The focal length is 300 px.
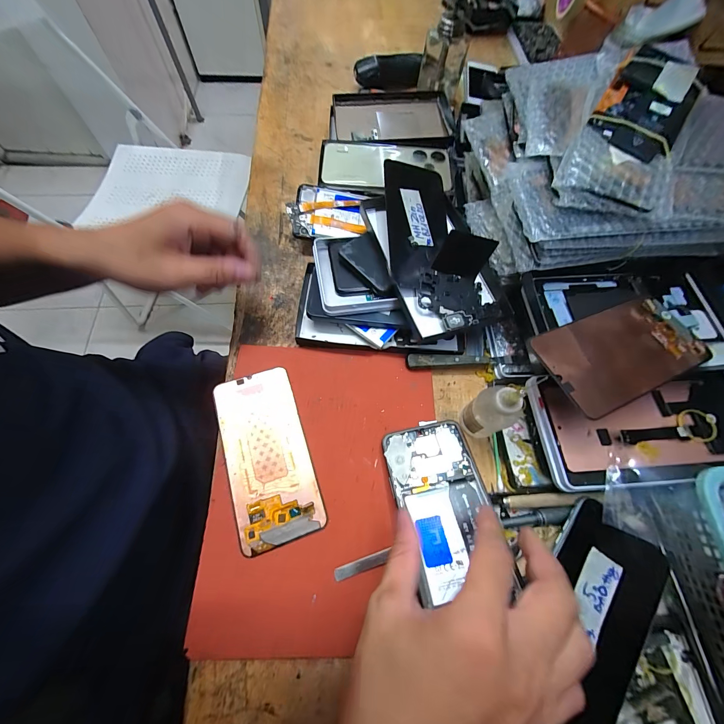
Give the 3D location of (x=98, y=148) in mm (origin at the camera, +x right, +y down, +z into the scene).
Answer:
(-1059, -856, 1223)

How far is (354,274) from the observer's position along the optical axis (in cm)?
32.8

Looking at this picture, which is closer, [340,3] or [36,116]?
[340,3]

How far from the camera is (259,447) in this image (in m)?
0.283

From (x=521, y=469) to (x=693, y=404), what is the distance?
15.5 cm

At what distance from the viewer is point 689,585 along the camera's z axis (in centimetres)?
24.2

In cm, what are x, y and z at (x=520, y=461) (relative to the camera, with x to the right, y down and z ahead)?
(15.2, 9.5, 29.2)

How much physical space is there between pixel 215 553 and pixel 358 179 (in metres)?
0.430

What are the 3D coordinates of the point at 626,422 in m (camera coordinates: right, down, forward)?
(0.227, 0.052, 0.262)

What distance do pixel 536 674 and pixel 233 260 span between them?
32.7cm

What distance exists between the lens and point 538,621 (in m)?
0.157

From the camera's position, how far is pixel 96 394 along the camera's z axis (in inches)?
12.51

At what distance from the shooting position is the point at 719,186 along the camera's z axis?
0.795 feet

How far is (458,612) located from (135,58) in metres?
1.906

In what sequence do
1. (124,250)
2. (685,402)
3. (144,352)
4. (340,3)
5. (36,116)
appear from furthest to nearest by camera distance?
1. (36,116)
2. (340,3)
3. (144,352)
4. (685,402)
5. (124,250)

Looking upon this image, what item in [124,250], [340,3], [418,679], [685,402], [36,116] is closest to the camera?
[418,679]

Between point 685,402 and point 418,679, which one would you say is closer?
point 418,679

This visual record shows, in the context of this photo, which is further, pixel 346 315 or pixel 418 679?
pixel 346 315

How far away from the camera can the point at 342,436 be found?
0.964ft

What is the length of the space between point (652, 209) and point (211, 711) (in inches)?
19.09

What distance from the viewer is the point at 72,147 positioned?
47.93 inches

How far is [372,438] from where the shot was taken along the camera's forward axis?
29.4 cm

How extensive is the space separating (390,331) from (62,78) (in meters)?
1.375
